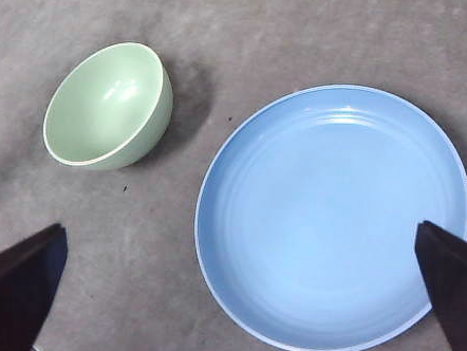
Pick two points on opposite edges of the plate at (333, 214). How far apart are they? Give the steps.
Actual size ≈ 19.5 cm
Edge pixels: (262, 341), (397, 97)
Size in the image = sqrt((397 - 262)^2 + (341 - 97)^2) = 279 px
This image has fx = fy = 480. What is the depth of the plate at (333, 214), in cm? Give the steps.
Depth = focal length * actual size / size in the image = 480 * 19.5 / 279 = 33.5 cm
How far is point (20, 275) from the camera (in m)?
0.101
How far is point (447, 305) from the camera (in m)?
0.106
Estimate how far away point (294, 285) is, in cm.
33.8
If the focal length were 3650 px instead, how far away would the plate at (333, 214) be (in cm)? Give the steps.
Depth = focal length * actual size / size in the image = 3650 * 19.5 / 279 = 255.1 cm
